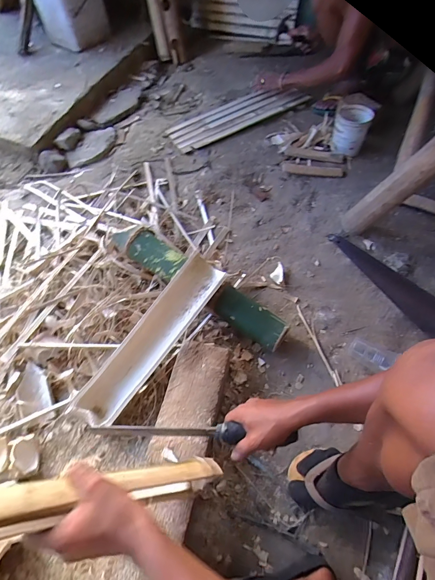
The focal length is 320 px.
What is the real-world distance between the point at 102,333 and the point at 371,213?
75.3cm

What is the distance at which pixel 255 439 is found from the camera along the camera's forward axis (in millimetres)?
477

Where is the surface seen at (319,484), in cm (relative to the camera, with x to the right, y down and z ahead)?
(18.2, 34.7, 57.6)

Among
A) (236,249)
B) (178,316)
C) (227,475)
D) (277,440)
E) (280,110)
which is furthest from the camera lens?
(280,110)

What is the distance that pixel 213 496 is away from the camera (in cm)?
62.1

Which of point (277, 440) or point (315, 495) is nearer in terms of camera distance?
point (277, 440)

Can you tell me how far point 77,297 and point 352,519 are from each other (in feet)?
2.46

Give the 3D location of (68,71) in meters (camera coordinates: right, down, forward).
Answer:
(-0.634, -0.927, 1.370)

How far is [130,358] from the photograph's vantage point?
0.72 metres

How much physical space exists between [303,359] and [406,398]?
0.55 m

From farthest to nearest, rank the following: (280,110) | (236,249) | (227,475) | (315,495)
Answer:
(280,110) → (236,249) → (227,475) → (315,495)

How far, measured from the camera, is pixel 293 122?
4.171ft

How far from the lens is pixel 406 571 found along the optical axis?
437 mm

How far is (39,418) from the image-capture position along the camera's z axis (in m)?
0.71

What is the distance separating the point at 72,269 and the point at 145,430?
19.11 inches

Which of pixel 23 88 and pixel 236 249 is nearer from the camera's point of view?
pixel 236 249

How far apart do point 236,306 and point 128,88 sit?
1327 mm

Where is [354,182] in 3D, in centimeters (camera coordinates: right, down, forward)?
(45.1, -35.4, 106.6)

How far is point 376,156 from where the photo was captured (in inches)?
44.67

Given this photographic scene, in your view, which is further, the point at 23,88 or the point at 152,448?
the point at 23,88

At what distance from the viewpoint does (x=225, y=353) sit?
2.271 feet

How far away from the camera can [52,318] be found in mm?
776

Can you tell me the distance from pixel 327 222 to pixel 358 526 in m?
0.75
